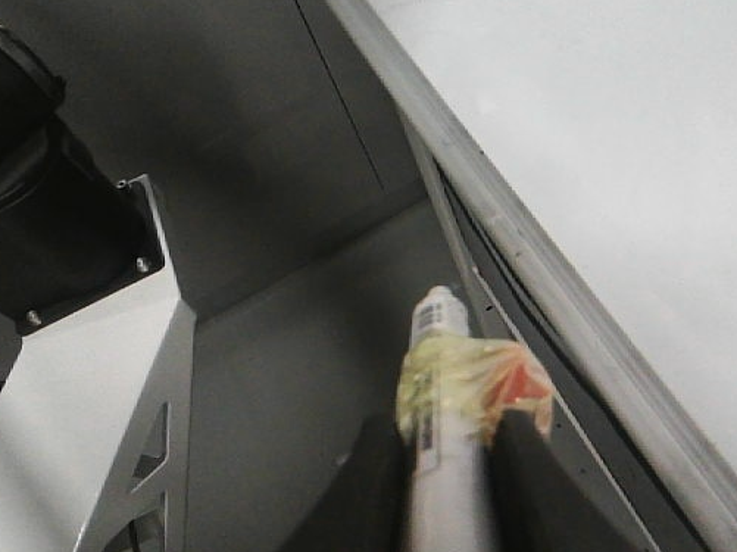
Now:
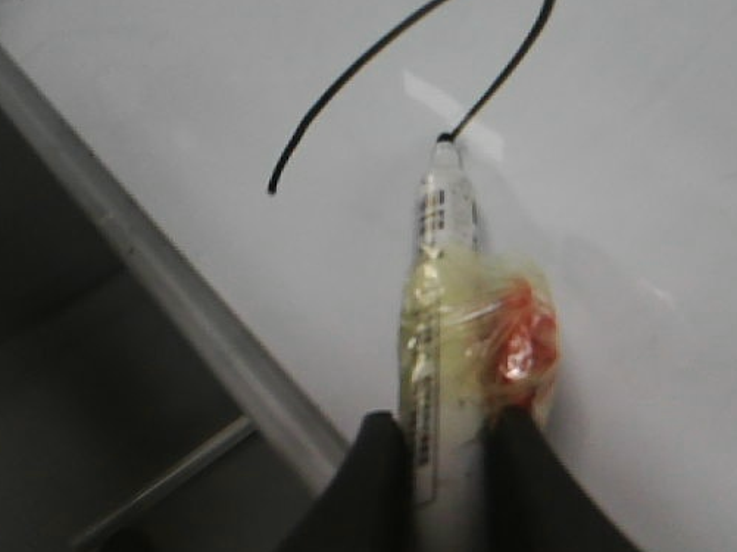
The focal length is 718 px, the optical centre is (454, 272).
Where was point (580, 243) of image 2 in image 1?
out of view
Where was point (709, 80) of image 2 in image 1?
out of view
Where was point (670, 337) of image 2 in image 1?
out of view
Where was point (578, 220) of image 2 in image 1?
out of view
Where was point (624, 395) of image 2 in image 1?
out of view
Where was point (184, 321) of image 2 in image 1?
[572, 333]
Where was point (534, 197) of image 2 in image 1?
out of view
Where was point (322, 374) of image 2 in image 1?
[731, 421]
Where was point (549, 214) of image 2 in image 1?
out of view
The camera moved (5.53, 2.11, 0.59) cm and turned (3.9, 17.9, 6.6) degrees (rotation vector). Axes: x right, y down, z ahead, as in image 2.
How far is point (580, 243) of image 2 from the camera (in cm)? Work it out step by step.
Match in image 1: out of view, so can't triangulate
Estimated depth: about 16.7 cm
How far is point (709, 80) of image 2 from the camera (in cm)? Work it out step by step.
Match in image 1: out of view, so can't triangulate
Estimated depth: about 15.2 cm
